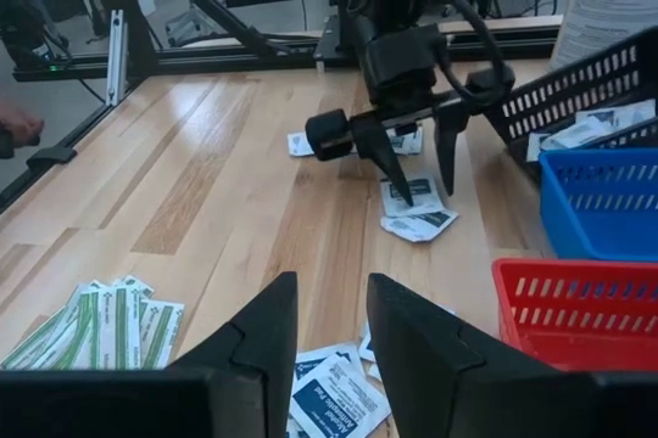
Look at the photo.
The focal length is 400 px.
Seen from the camera, to align the gripper with the white packet at x=418, y=229, should I move the white packet at x=418, y=229 left or right?
left

Pushing it away from the image centre, which direction does the red basket at x=591, y=312 go: right or left?
right

